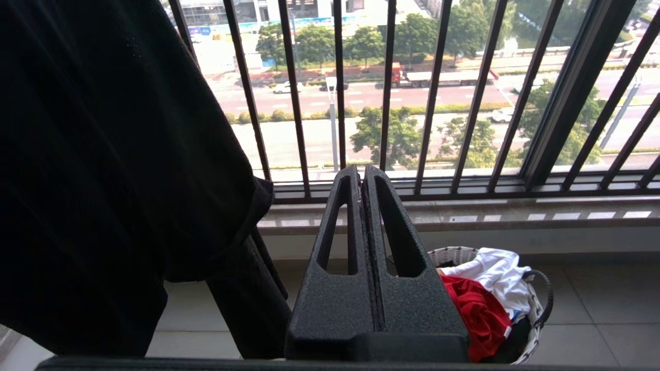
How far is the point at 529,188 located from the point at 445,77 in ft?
1.804

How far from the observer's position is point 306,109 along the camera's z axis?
104.5 cm

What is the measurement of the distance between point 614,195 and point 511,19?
2.559 feet

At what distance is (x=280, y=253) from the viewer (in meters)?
1.335

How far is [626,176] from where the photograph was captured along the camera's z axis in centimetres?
117.2

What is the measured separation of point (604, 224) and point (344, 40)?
1.068 meters

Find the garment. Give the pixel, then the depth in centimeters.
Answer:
(477, 314), 81.8 centimeters

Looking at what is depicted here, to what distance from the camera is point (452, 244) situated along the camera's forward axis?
48.97 inches

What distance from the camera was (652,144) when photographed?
3.562 ft

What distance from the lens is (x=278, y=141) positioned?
3.721 feet

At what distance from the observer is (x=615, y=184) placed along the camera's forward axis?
3.836ft

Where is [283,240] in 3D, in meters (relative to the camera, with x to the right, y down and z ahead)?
(-0.170, 0.188, 1.275)

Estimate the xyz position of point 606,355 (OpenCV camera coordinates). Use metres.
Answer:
(0.905, 0.536, 1.086)

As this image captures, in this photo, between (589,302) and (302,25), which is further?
(589,302)

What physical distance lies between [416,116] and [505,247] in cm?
62.3

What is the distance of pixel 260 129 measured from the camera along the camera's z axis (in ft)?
3.581

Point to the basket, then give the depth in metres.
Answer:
(457, 254), 1.023 metres

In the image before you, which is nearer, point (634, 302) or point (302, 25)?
point (302, 25)
